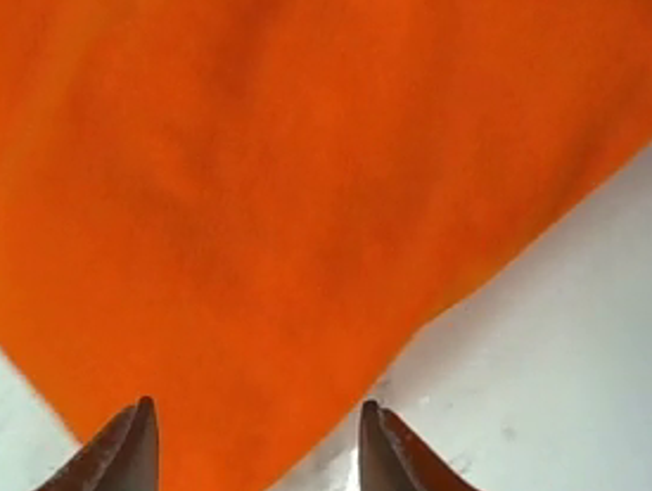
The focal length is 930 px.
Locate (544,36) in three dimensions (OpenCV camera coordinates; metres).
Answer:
(0.046, -0.044, 0.204)

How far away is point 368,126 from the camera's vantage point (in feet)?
0.736

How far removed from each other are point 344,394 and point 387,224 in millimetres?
43

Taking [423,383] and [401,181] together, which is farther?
[423,383]

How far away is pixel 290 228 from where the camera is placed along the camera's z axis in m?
0.232

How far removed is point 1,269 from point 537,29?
157 mm

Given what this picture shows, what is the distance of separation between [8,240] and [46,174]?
23 mm

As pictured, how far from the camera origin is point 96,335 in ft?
0.820

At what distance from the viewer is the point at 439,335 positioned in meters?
0.245

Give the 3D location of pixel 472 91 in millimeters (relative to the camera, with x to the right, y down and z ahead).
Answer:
(33, -34, 212)

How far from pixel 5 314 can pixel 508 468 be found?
14.6 cm

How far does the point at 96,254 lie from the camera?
0.247 m

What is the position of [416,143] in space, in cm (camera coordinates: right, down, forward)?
(2.1, -2.3, 21.9)

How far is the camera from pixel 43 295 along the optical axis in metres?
0.254

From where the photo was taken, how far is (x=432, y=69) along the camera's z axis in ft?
0.711

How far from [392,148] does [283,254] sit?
1.48 inches

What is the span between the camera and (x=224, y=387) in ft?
0.781

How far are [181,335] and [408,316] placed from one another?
6.1cm

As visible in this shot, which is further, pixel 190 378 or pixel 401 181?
pixel 190 378

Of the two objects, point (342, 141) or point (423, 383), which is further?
point (423, 383)

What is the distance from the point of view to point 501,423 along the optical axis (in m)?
0.238
